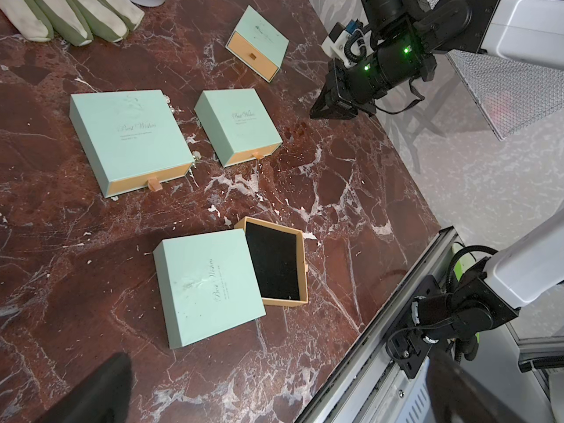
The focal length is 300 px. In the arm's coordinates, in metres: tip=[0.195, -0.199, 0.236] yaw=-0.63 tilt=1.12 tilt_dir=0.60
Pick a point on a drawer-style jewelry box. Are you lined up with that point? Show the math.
Drawer-style jewelry box: pixel (207, 288)
Spot straight below the gripper: (130, 384)
Error right in the picture ≈ 0.045 m
Error up in the picture ≈ 0.075 m
Picture right, in the arm's axes = (cos(yaw), sin(yaw)) = (cos(-0.63), sin(-0.63)) = (0.808, -0.589)
Picture up, in the arm's axes = (-sin(yaw), cos(yaw)) = (0.589, 0.808)
Move = error right × picture right + error up × picture up = 0.045 × (0.808, -0.589) + 0.075 × (0.589, 0.808) = (0.081, 0.034) m
Target = tip + move = (0.195, -0.199) + (0.081, 0.034) = (0.276, -0.165) m
Distance to move = √(0.081² + 0.034²) = 0.088 m
Lined up (within 0.02 m)? 0.088 ≥ 0.02, so no
